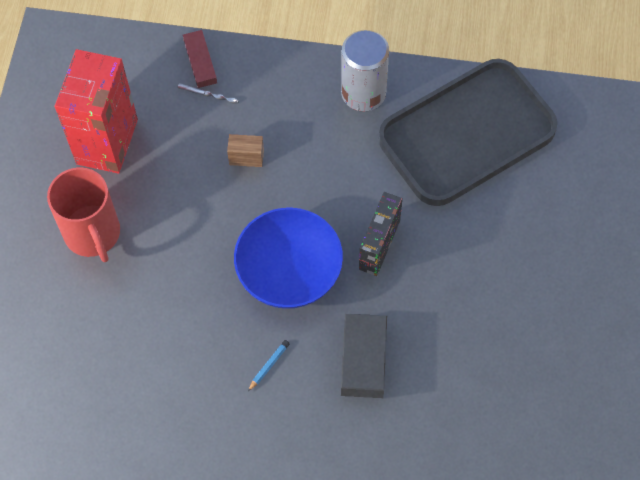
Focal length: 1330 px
From the camera, how far is the box at (x=380, y=233), in metres? -> Roughly 1.79 m from the viewpoint.
From the camera, how far is the block at (x=199, y=59), in metres? -> Roughly 1.97 m from the viewpoint.
From the camera, how far is the surface at (x=315, y=217), in metres? -> Roughly 1.83 m from the viewpoint.
